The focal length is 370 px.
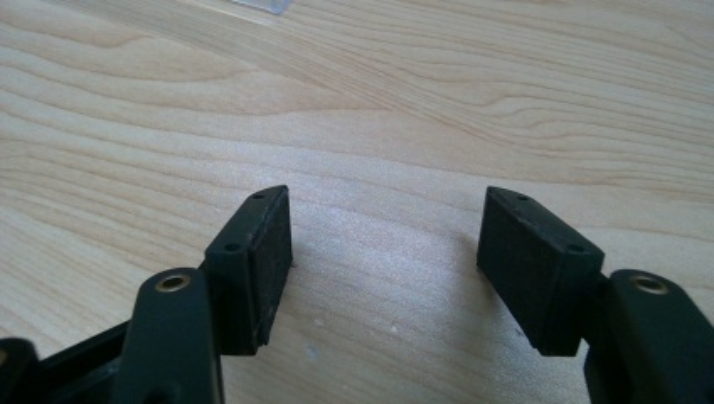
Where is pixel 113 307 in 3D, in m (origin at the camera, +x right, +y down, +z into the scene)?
(-0.067, 0.029, 0.101)

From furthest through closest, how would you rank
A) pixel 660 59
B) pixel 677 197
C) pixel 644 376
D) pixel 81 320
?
pixel 660 59, pixel 677 197, pixel 81 320, pixel 644 376

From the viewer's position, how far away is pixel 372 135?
0.130 meters

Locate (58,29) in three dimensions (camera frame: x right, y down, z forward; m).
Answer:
(-0.130, -0.075, 0.158)

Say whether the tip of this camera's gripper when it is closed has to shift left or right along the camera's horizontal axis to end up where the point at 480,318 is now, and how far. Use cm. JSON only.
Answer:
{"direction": "right", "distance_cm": 2.5}

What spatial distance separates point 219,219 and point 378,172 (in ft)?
0.173

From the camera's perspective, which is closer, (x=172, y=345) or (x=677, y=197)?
(x=172, y=345)

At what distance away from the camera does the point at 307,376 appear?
0.092 m

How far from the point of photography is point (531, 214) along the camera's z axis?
0.079m

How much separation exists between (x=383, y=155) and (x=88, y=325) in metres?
0.099

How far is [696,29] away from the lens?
0.159 metres

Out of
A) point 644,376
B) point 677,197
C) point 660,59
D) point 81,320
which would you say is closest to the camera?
point 644,376

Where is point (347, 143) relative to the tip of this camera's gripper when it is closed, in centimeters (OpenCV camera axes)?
(-1.2, -2.7, 1.6)

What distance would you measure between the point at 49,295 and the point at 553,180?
157 millimetres

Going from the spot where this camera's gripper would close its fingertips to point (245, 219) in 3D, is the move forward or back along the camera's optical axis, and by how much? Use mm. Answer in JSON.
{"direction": "back", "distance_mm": 36}

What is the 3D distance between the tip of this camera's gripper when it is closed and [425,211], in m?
0.014

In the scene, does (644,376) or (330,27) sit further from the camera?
(330,27)

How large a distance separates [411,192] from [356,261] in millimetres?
30

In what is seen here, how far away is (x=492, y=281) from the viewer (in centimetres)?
9.9

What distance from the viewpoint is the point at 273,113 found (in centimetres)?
13.5

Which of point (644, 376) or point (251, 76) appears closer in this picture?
point (644, 376)

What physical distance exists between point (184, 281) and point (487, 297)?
0.258 ft

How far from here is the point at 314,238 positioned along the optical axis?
0.364 ft

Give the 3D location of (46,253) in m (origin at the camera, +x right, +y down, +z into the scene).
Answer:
(-0.092, 0.015, 0.108)

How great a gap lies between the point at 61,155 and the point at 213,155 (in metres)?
0.053

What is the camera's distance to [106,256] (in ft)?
0.353

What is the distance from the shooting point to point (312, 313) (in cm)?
10.0
